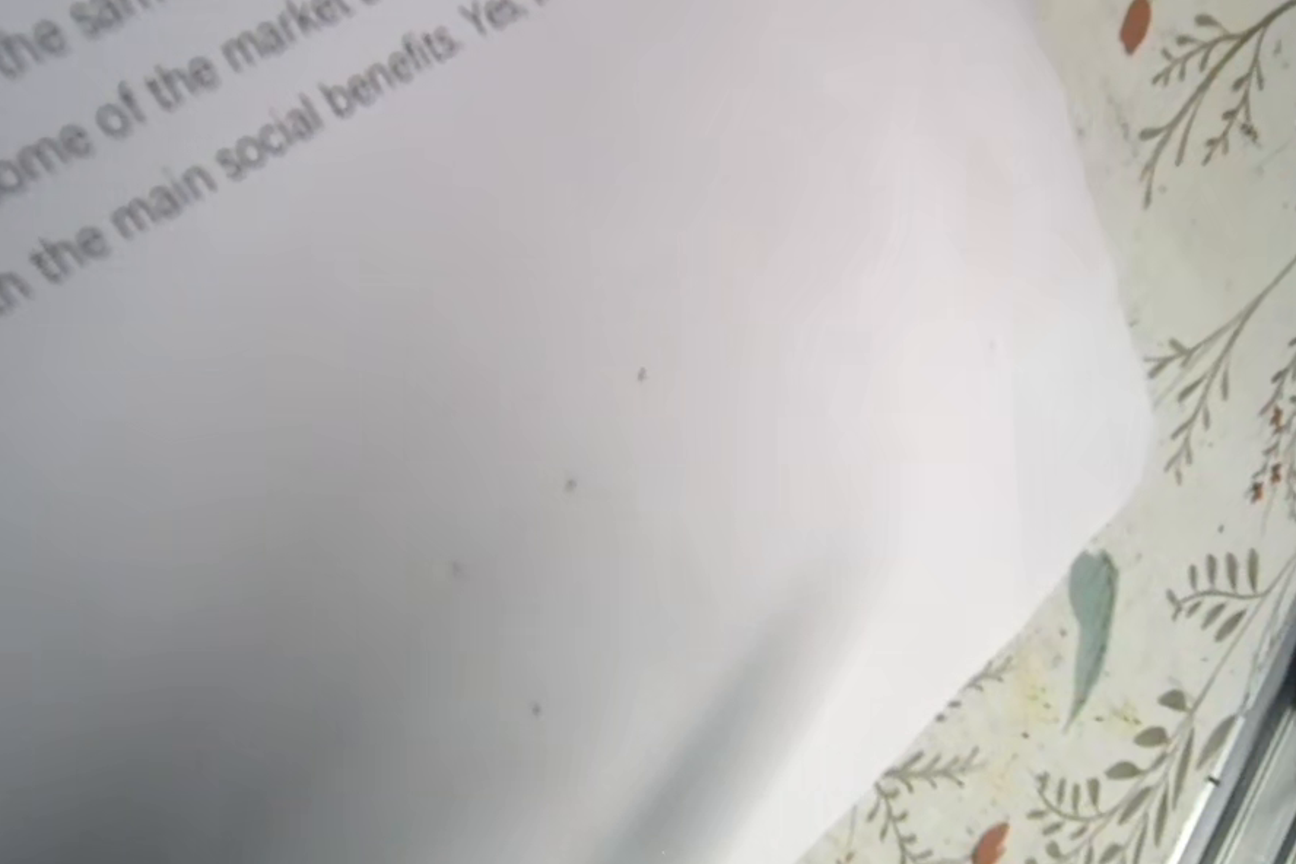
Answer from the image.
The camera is ten centimetres above the table.
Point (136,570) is zero centimetres above the table.
